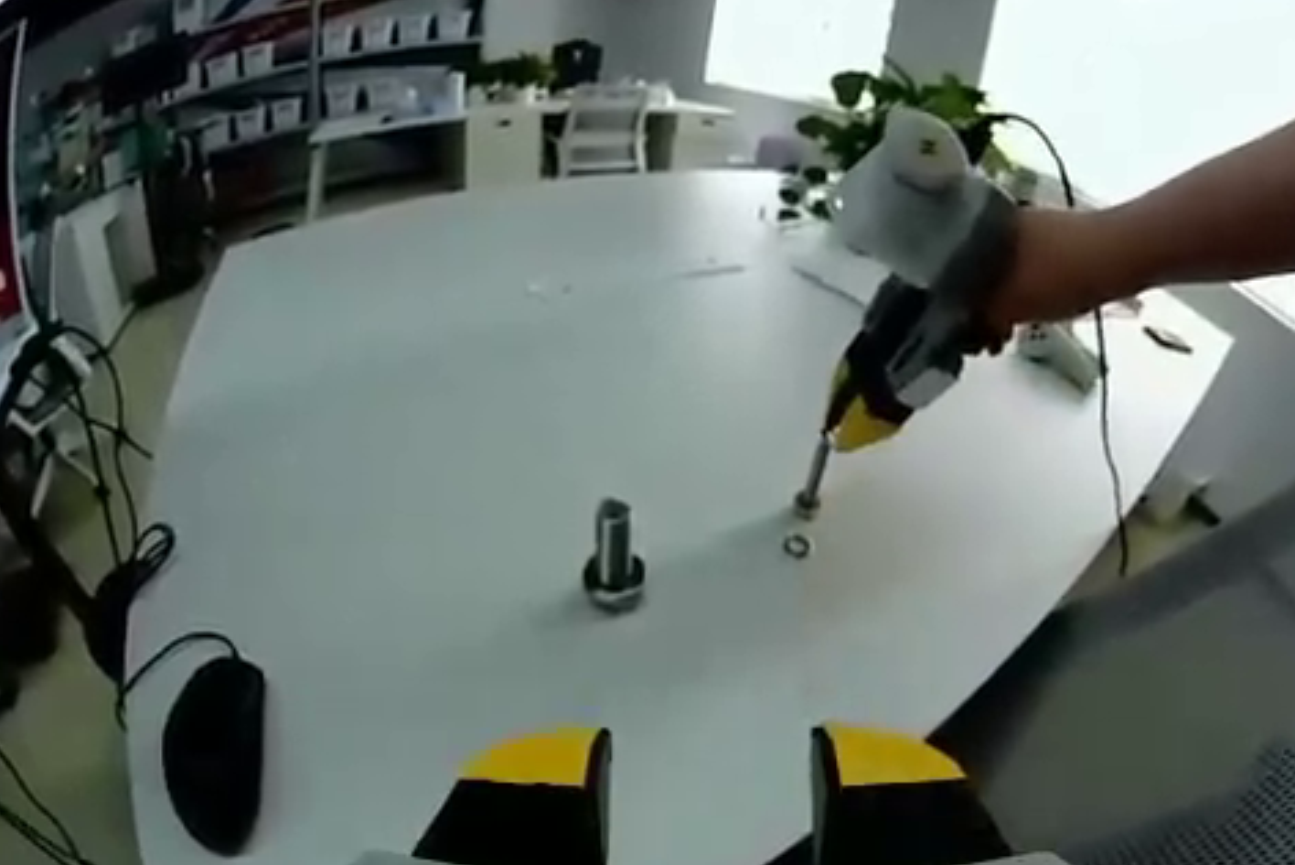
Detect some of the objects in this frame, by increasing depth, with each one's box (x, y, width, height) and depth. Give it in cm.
green potted plant: [779, 58, 233, 162]; 95.5 cm
white cabinet: [464, 104, 79, 85]; 264.5 cm
white chair: [554, 85, 94, 93]; 287.5 cm
white cabinet: [650, 110, 88, 60]; 317.4 cm
white storage bin: [269, 96, 36, 36]; 349.2 cm
white storage bin: [359, 16, 36, 36]; 353.8 cm
white storage bin: [395, 14, 38, 33]; 369.6 cm
white storage bin: [324, 80, 38, 38]; 372.7 cm

